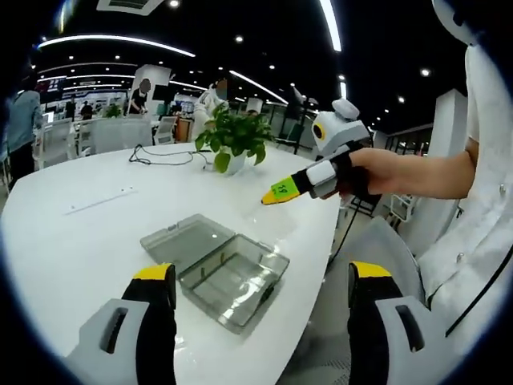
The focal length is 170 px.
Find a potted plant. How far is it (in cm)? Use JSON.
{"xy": [236, 136], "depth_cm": 66.4}
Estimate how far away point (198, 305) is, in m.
0.199
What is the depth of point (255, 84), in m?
4.734
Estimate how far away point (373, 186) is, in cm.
21.0
